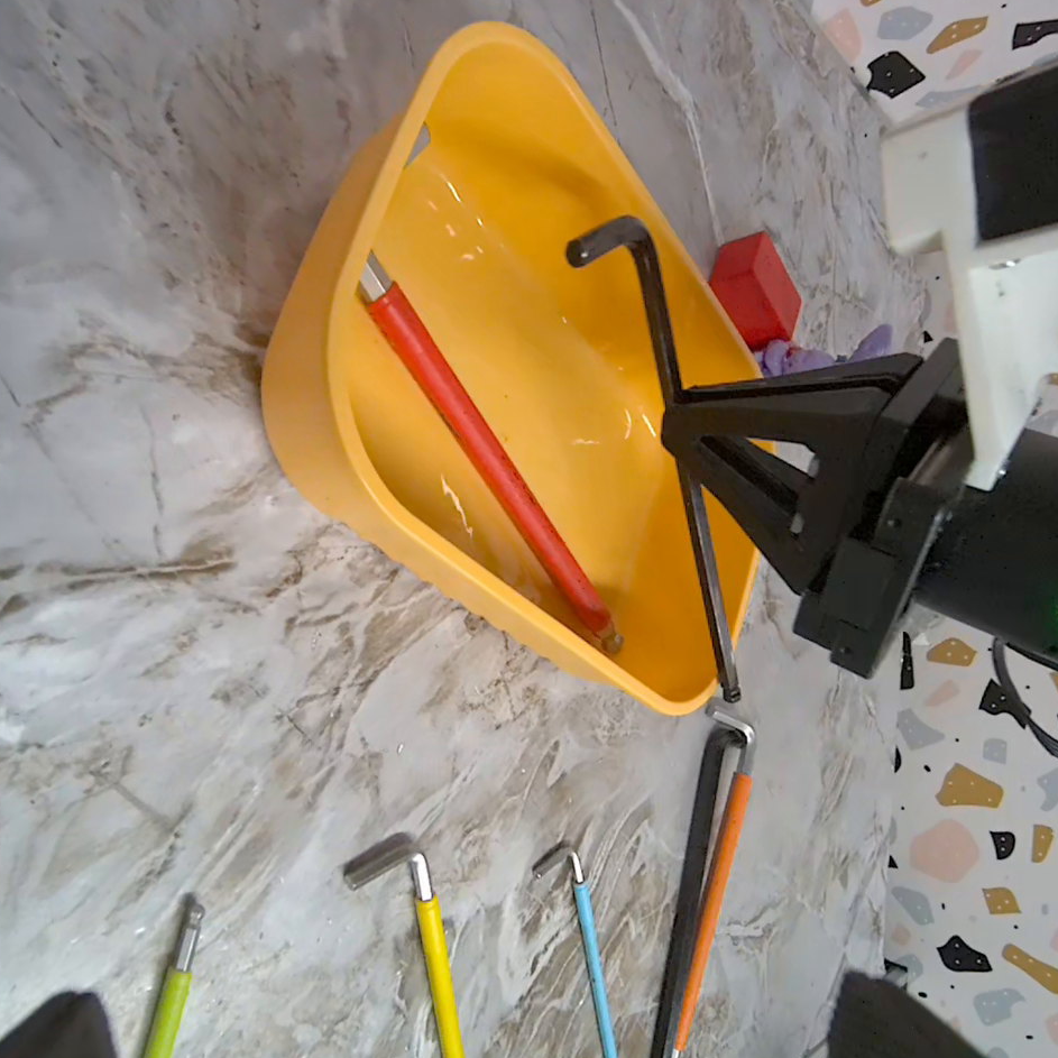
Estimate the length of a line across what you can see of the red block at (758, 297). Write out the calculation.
Actual span ≈ 5.9 cm
Edges: (730, 242), (779, 338)
Span in pixels = √((779 - 730)² + (338 - 242)²) = 108 px
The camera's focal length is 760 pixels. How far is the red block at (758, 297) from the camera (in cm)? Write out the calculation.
Distance = focal length · actual span / span in pixels = 760 · 5.9 / 108 = 41.5 cm
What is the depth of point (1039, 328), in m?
0.188
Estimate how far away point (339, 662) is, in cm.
28.4
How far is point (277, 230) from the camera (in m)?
0.258
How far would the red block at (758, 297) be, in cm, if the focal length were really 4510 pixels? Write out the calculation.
Distance = focal length · actual span / span in pixels = 4510 · 5.9 / 108 = 246.4 cm
